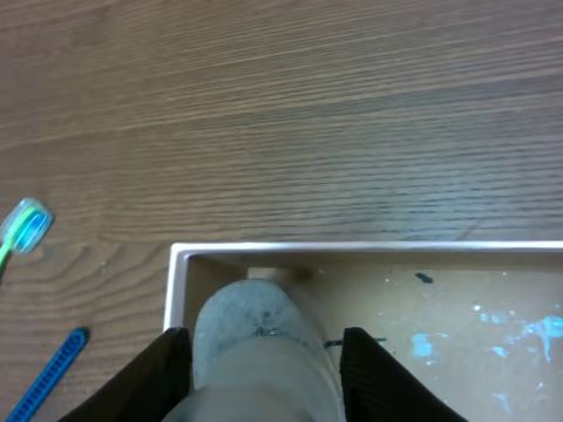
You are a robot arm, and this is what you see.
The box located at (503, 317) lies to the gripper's right.
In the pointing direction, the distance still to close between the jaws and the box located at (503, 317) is 4 in.
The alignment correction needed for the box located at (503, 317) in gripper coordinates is 5 in right and 3 in down.
